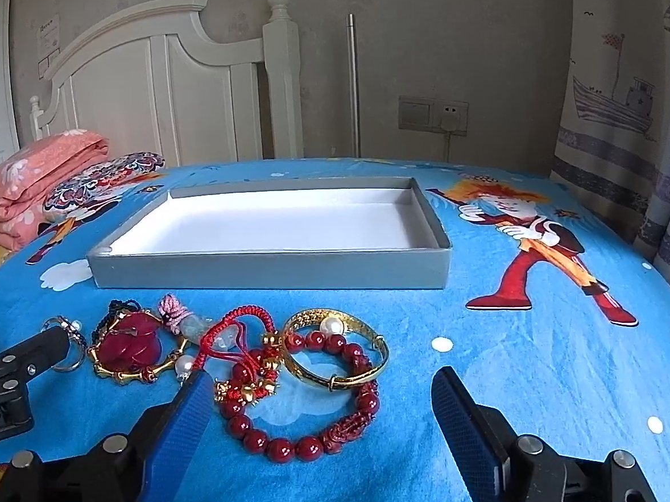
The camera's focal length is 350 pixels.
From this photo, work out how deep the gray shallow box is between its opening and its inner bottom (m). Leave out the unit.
0.028
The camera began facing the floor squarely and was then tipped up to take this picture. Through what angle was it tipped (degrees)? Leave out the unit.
62
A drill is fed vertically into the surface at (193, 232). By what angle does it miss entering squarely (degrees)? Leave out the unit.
4
